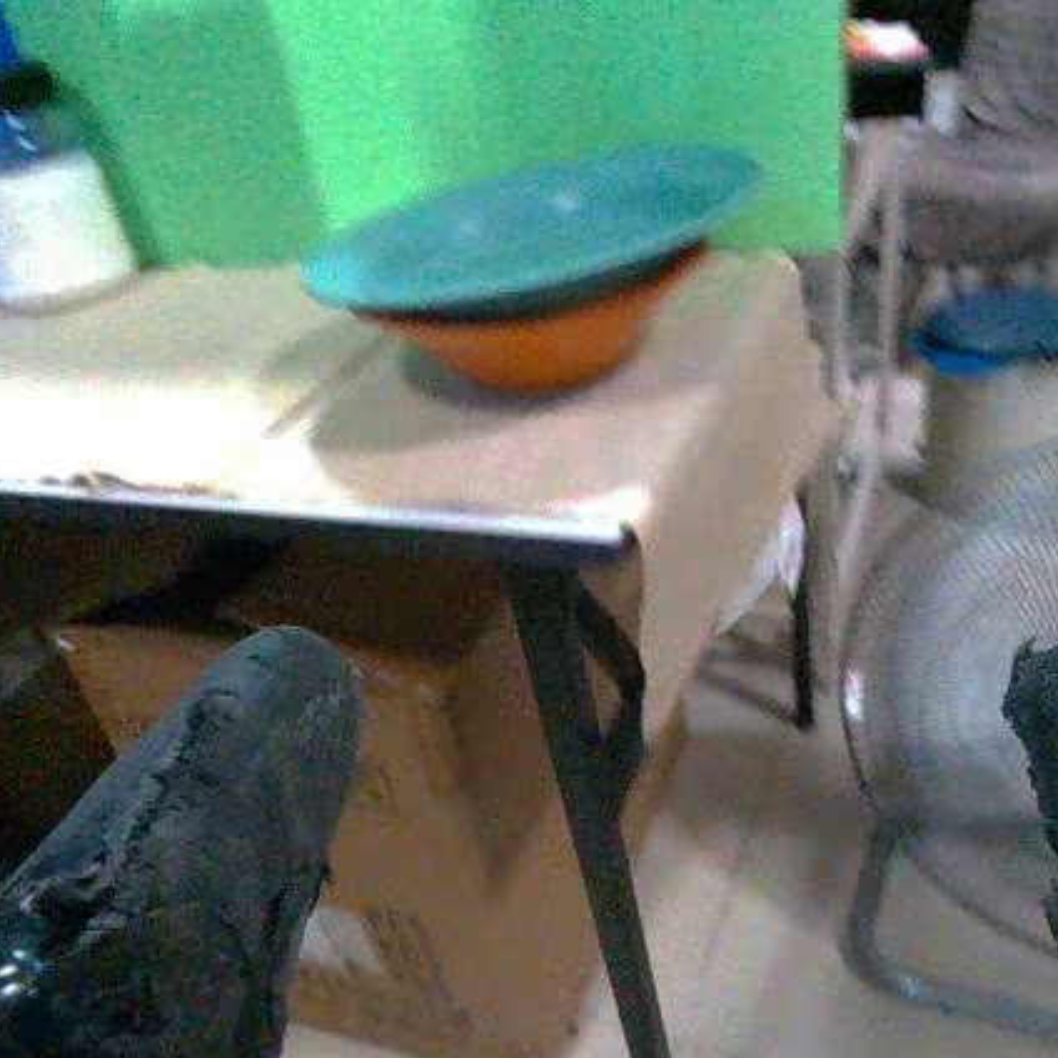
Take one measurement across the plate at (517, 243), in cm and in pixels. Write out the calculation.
True span: about 19.9 cm
Opposite edges: (315, 294), (753, 184)
Apparent span = sqrt((753 - 315)^2 + (294 - 184)^2) = 452 px
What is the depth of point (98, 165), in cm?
73.1
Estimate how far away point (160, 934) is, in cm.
6.3
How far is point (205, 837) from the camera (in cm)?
6.9
